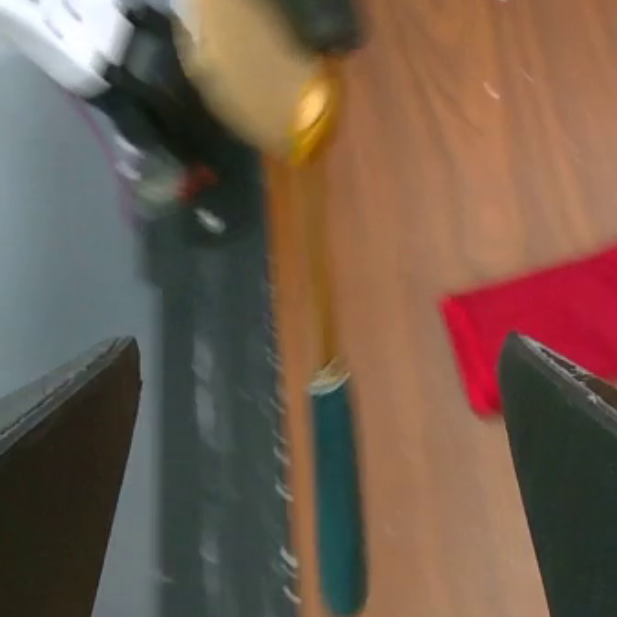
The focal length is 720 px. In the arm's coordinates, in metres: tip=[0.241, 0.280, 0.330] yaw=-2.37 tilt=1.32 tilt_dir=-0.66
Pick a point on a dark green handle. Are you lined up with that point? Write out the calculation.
Dark green handle: at (338, 482)
Going straight down, the gripper lands at: (581, 493)
Offset right in the image ≈ -0.017 m
Offset up in the image ≈ -0.021 m
Image right, in the arm's axes = (cos(yaw), sin(yaw)) = (cos(-2.37), sin(-2.37)) = (-0.717, -0.697)
Image up, in the arm's axes = (-sin(yaw), cos(yaw)) = (0.697, -0.717)
Move = offset right × image right + offset up × image up = -0.017 × (-0.717, -0.697) + (-0.021) × (0.697, -0.717) = (-0.002, 0.027) m
New position = tip + move = (0.241, 0.280) + (-0.002, 0.027) = (0.239, 0.307) m
Distance to move = √((-0.002)² + 0.027²) = 0.027 m
Lined up (within 0.02 m)? 0.027 ≥ 0.02, so no
